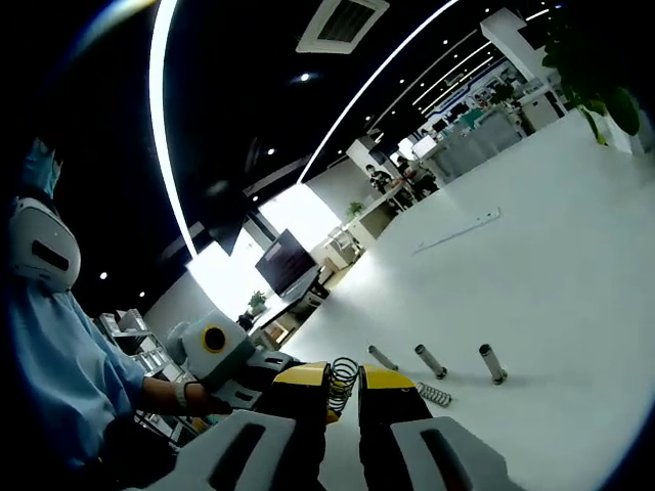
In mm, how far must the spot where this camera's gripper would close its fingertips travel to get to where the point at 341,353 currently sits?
351

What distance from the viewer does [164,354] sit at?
252.1cm

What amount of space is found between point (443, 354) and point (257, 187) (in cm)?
452.0

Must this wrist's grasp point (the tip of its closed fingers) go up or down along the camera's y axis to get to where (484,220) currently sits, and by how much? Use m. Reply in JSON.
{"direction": "up", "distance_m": 0.158}

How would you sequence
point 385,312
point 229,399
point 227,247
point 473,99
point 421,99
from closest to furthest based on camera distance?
point 229,399
point 385,312
point 227,247
point 473,99
point 421,99

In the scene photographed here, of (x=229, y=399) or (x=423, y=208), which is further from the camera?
(x=423, y=208)

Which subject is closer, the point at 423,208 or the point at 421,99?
the point at 423,208

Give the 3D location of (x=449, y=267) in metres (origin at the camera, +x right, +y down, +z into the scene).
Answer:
(0.231, 0.013, 0.406)

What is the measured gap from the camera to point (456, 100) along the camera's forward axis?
371.4cm

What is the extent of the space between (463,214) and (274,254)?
0.890m

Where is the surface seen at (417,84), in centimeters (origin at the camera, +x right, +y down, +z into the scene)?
(203.3, -454.7, 391.1)

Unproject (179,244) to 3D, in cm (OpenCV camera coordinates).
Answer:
(-295.4, -30.6, 326.9)

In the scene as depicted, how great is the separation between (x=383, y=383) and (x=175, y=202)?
109.73 inches

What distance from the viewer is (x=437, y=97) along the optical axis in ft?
13.548

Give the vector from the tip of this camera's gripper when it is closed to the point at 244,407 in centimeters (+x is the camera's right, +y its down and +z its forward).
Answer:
(-8.2, 6.0, 1.2)

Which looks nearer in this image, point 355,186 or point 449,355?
point 449,355

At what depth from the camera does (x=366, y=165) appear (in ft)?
16.031

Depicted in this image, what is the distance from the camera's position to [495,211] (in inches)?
16.03

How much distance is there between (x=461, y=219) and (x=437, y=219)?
0.525 feet

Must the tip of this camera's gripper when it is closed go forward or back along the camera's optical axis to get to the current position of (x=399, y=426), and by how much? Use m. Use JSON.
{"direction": "back", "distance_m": 0.074}

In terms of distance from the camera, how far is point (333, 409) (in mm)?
123

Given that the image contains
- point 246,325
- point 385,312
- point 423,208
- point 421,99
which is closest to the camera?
point 385,312

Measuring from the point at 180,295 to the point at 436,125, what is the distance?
7.086 metres

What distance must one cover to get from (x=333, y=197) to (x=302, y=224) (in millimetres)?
1050

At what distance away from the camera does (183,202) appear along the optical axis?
2.692 metres

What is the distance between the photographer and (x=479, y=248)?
367 mm

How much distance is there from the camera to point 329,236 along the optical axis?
4916mm
